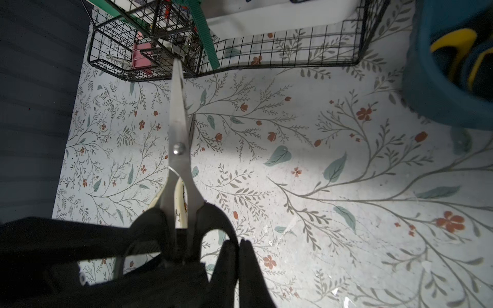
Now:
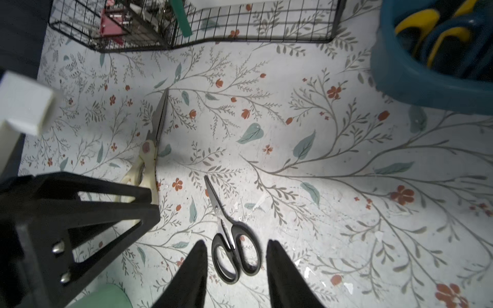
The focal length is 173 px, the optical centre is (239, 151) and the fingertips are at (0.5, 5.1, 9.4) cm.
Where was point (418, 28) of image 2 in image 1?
[454, 48]
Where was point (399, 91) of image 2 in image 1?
[437, 112]
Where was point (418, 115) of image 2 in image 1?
[461, 136]
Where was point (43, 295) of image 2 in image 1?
out of view
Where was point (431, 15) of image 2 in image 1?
[467, 34]
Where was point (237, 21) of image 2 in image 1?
[261, 48]
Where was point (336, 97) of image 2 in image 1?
[367, 119]
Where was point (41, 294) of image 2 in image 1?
out of view
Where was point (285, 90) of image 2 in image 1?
[312, 113]
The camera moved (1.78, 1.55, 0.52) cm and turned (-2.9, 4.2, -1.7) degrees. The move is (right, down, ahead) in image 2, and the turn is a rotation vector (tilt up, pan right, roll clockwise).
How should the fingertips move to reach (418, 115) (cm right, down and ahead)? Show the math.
Match in image 1: (461, 136)
Lens distortion: small, but non-square pixels can throw off triangulation
Depth ≈ 15.2 cm
Right of the camera ≈ 15.8 cm
Down from the camera ≈ -2.9 cm
Offset = (right, down, depth) - fingertips = (15.8, -2.9, 15.2) - (0.5, 5.1, 9.4) = (15.3, -8.0, 5.8) cm
Would closing now pinch that exact spot? no
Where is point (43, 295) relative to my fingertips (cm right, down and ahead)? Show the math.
Match in image 1: out of view, so can't triangulate
Depth ≈ 10.1 cm
Right of the camera ≈ -11.5 cm
Down from the camera ≈ 7.9 cm
Offset = (right, down, depth) - fingertips = (-11.5, 7.9, 10.1) - (0.5, 5.1, 9.4) = (-12.0, 2.8, 0.7) cm
Would closing now pinch that exact spot? no
